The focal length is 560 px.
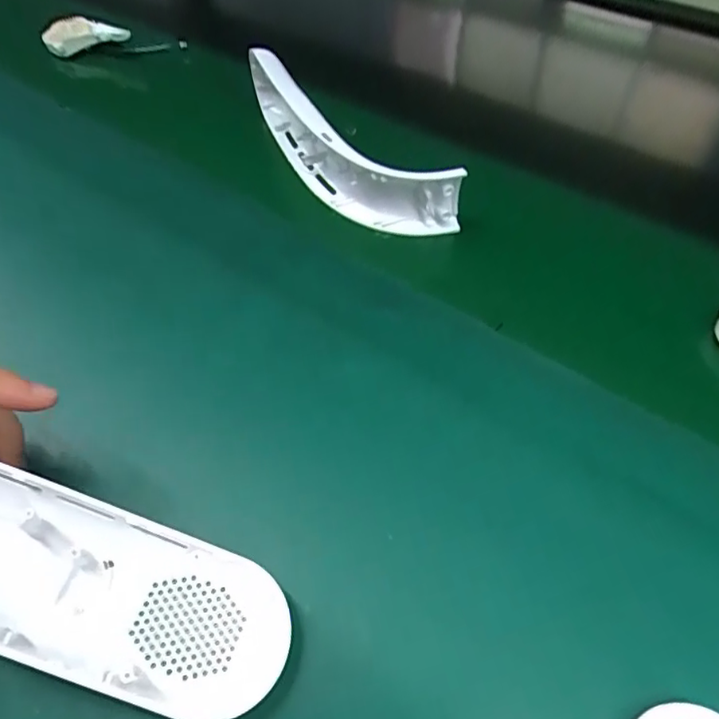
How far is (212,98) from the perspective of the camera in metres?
0.603

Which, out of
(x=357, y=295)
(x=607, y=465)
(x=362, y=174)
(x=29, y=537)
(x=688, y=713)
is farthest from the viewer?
(x=362, y=174)

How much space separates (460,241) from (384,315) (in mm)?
93

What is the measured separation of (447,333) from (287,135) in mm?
228

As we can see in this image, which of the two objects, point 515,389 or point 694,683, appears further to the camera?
point 515,389

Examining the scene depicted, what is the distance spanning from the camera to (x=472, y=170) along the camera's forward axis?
0.322 m

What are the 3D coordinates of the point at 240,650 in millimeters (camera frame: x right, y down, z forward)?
(-44, 107, 208)

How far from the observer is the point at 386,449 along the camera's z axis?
0.902ft

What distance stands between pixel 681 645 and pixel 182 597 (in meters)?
0.183

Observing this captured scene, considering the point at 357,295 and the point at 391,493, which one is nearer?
the point at 391,493

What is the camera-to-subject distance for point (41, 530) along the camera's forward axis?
8.26 inches

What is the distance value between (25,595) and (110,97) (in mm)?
495

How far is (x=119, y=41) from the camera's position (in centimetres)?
51.3

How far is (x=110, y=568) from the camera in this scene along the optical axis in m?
0.209

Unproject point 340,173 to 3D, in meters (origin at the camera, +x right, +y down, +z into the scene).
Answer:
(-0.012, -0.121, 0.366)

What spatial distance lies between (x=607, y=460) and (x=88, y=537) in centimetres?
21.1

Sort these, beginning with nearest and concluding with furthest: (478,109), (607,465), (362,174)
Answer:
(607,465) → (362,174) → (478,109)

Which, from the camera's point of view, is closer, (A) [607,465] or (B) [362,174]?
(A) [607,465]

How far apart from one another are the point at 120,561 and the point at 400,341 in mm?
155

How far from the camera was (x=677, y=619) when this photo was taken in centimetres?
20.7

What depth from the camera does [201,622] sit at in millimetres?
210

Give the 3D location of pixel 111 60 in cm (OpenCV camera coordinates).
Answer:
(-22.4, -27.0, 51.0)

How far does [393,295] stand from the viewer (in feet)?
0.981
